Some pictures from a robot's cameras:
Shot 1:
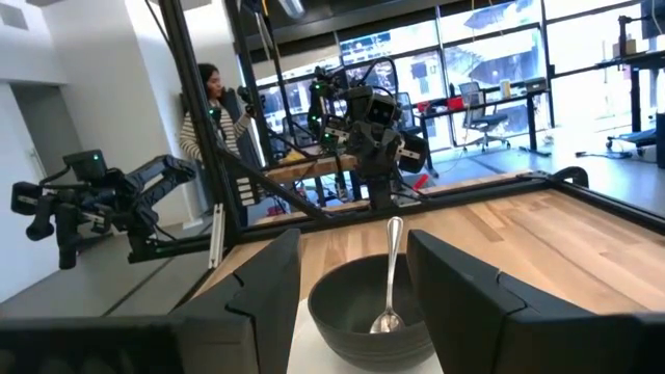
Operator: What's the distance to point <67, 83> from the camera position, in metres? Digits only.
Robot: 4.27
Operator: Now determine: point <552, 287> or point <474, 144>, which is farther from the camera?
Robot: point <474, 144>
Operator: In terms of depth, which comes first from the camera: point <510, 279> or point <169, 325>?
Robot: point <169, 325>
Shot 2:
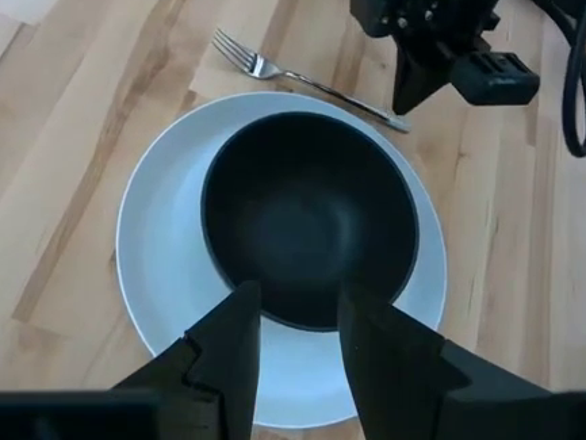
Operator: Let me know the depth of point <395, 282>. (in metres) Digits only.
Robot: 0.29
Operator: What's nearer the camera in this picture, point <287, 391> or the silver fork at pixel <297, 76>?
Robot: point <287, 391>
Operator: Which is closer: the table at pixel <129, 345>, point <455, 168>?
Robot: table at pixel <129, 345>
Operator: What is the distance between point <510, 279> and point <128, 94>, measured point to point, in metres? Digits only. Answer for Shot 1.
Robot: 5.07
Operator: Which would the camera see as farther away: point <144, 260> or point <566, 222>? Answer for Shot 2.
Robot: point <566, 222>
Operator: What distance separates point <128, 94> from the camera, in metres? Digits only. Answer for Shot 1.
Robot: 4.26
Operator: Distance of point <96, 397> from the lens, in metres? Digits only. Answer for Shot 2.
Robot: 0.03
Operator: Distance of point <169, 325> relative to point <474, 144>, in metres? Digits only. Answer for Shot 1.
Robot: 5.69
